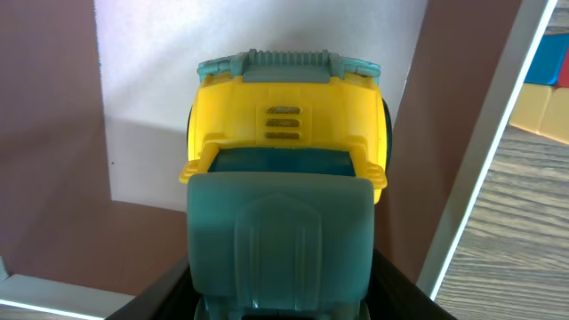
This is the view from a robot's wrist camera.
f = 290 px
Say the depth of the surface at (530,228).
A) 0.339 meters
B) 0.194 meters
B)
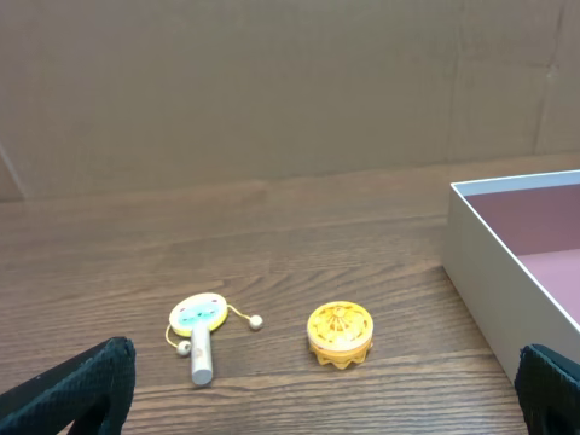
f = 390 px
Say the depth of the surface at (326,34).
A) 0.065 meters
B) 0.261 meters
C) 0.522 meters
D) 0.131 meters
C)
